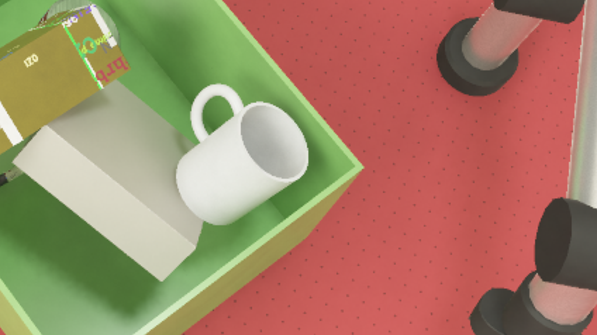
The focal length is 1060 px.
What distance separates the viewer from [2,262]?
1.020m

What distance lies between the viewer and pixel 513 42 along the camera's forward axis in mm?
1111

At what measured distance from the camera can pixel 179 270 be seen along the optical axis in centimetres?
105.7

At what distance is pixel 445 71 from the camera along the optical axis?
1.183m

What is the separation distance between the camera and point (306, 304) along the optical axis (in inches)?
42.40

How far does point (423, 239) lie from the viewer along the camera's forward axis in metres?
1.128

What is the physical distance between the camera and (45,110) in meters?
0.837

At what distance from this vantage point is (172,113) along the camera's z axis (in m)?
1.111

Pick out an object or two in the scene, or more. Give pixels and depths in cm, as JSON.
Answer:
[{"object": "mug", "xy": [225, 165], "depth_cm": 87.5}, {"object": "box", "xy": [118, 175], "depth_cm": 87.1}]
